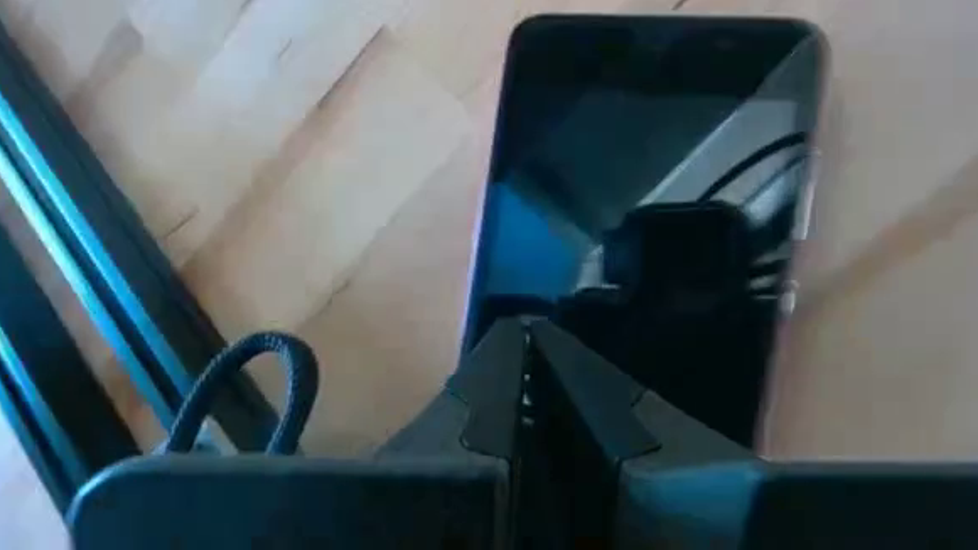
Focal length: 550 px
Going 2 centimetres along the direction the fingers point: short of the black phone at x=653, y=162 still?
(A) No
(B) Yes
(B) Yes

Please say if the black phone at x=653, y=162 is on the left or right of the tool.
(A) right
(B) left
(A) right

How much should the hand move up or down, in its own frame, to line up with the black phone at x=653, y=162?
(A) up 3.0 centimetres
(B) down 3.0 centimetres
(A) up 3.0 centimetres

